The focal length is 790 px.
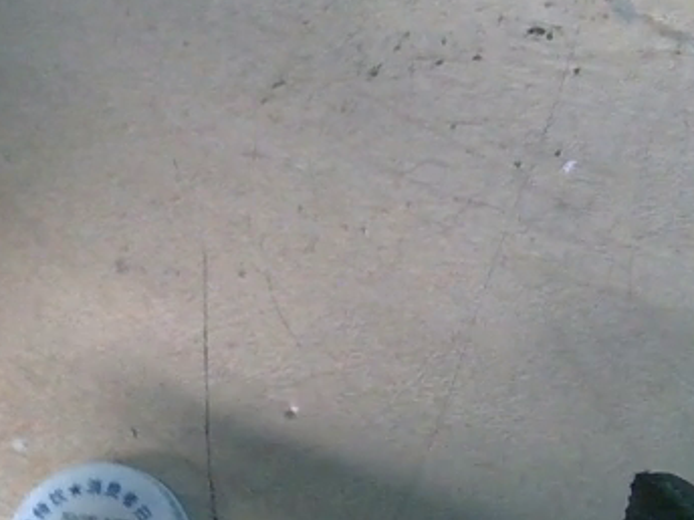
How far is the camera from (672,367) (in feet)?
0.50

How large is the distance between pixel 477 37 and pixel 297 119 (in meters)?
0.04

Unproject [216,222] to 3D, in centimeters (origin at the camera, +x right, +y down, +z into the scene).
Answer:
(-2.7, -0.8, 15.9)

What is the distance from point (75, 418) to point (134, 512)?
26 mm

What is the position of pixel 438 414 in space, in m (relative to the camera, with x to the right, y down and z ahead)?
(0.016, 0.028, 0.146)

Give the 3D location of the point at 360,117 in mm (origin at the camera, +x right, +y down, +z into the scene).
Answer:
(2, -30, 170)

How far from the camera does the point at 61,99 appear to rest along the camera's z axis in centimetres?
16.8

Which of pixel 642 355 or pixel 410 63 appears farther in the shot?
pixel 410 63

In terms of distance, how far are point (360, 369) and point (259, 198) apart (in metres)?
0.04

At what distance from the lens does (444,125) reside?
0.557ft

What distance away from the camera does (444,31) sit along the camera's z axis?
7.05 inches

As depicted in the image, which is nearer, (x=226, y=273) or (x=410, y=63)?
(x=226, y=273)

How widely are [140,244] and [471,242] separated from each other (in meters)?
0.07

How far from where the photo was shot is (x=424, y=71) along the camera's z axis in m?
0.17

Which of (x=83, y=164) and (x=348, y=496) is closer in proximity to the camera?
(x=348, y=496)

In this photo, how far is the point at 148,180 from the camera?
6.36 inches

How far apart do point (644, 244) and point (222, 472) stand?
0.302 ft

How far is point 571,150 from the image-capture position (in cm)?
16.9

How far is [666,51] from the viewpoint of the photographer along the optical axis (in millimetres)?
179

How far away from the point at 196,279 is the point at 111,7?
72 millimetres

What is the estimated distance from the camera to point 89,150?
164 millimetres
